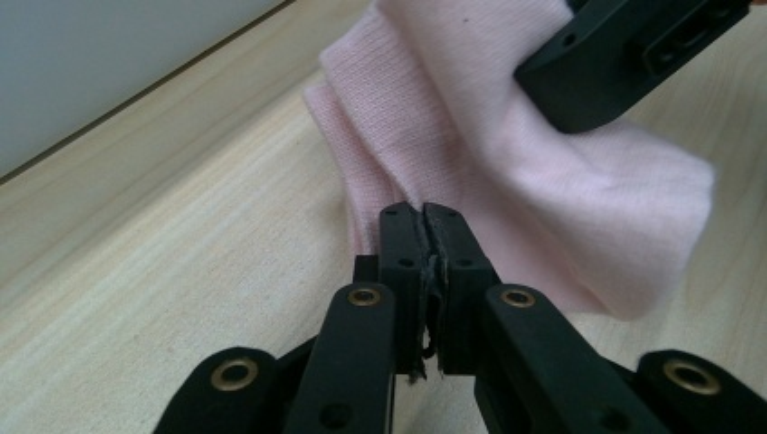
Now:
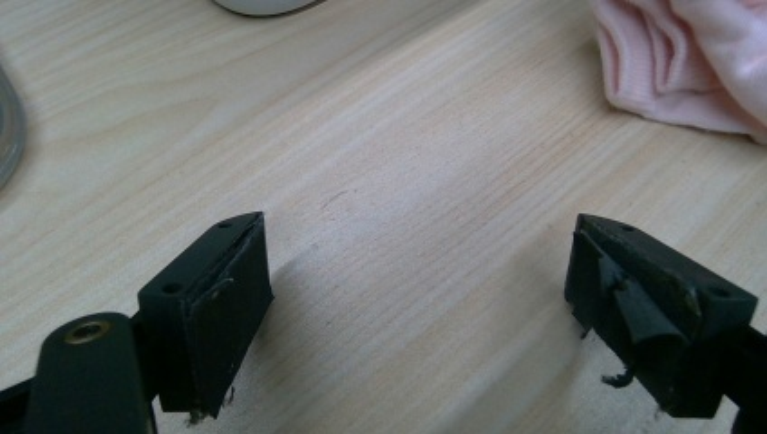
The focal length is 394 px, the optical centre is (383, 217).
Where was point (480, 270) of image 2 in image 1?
out of view
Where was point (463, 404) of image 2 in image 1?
out of view
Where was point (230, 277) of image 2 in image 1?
on the gripper
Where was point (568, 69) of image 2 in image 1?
[315, 237]
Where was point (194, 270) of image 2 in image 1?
on the gripper
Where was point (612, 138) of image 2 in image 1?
hidden
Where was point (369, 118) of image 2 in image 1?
[45, 365]
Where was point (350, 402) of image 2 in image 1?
out of view
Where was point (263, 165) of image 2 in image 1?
out of view
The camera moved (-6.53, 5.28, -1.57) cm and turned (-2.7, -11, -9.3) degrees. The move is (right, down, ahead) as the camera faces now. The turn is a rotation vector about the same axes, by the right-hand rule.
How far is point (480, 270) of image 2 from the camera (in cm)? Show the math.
Match in image 1: out of view, so can't triangulate
Depth by eye ≈ 10.6 cm
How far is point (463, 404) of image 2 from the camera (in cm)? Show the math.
Match in image 1: out of view, so can't triangulate
Depth by eye ≈ 9.0 cm
